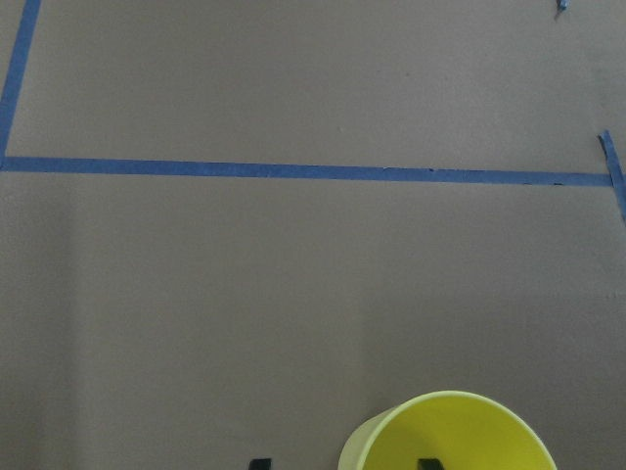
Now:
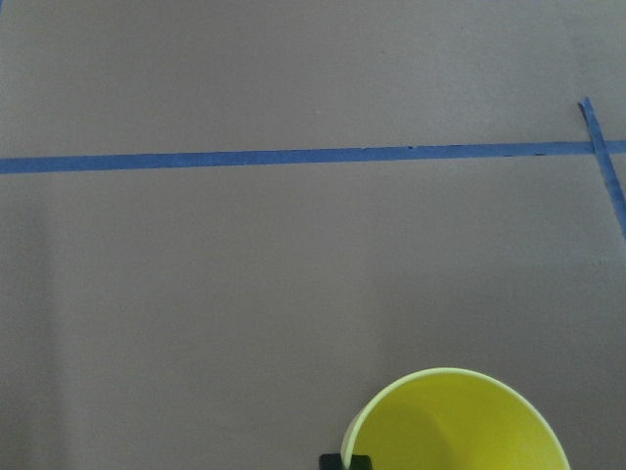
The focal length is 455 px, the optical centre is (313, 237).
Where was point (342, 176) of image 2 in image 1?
[363, 194]
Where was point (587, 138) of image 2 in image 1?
[605, 170]
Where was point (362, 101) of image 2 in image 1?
[386, 121]
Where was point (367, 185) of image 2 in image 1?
[387, 204]
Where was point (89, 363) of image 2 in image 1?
[105, 364]
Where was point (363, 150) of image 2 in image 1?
[384, 169]
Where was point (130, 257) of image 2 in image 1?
[151, 261]
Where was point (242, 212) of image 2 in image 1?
[263, 224]
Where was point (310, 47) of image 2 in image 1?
[337, 66]
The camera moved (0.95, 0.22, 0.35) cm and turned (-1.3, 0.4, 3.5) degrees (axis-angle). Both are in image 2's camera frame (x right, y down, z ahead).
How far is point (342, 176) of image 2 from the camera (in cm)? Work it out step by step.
Match in image 1: (363, 194)
Lens distortion: small
With the camera's turn undone = (363, 194) rotated by (1.3, -0.4, -3.5) degrees = (357, 181)
Shift in x = 357 − 342 = 15 px
Pixels from centre = 357 − 313 = 44 px
Depth = (focal length × move right − pixels from centre × move ahead) ÷ shift = (455 × 0.95 − 44 × 0.35) ÷ 15 = (432.25 − 15.4) ÷ 15 = 416.85 ÷ 15 = 27.8 cm
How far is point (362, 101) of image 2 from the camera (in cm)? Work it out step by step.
Match in image 1: (386, 121)
Lens distortion: small
With the camera's turn undone = (386, 121) rotated by (1.3, -0.4, -3.5) degrees = (376, 106)
Shift in x = 376 − 362 = 14 px
Pixels from centre = 376 − 313 = 63 px
Depth = (focal length × move right − pixels from centre × move ahead) ÷ shift = (455 × 0.95 − 63 × 0.35) ÷ 14 = (432.25 − 22.05) ÷ 14 = 410.2 ÷ 14 = 29.3 cm
